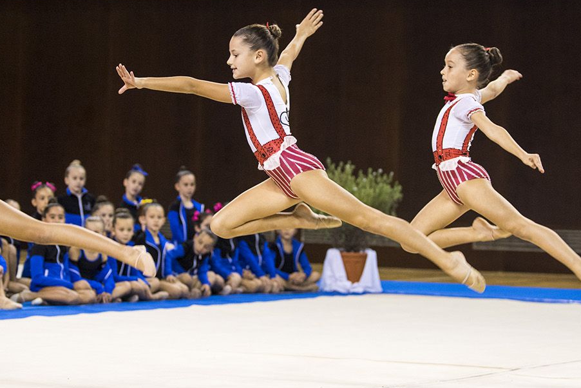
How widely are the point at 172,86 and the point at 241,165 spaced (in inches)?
396

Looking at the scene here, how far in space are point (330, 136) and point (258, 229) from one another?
9.08 metres

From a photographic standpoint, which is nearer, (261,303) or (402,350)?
(402,350)

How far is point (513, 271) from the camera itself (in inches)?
594

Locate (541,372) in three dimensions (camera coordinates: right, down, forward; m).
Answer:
(1.55, 1.10, 7.84)

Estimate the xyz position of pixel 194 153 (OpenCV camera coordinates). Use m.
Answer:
(-1.24, -0.52, 16.42)

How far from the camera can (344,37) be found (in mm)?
15625

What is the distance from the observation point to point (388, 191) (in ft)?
44.7

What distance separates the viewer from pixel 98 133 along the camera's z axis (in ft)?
55.4

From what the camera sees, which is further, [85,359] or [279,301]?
[279,301]

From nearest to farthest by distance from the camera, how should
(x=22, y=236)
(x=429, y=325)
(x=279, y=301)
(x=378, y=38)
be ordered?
(x=22, y=236) → (x=429, y=325) → (x=279, y=301) → (x=378, y=38)

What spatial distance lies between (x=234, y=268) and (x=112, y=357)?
15.7ft

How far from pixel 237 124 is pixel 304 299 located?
159 inches

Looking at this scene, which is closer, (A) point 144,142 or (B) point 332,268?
(B) point 332,268

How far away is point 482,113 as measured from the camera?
6.82 meters

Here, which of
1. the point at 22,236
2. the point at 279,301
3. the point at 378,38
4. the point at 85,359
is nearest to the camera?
the point at 22,236

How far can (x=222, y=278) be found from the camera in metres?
12.8

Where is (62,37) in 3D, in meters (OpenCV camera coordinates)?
(-3.02, -2.08, 16.95)

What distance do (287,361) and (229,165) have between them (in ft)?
26.8

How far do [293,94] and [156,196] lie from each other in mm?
2252

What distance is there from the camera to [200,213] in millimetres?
12615

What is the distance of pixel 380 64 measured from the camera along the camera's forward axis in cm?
1550

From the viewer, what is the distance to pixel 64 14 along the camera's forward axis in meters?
16.9
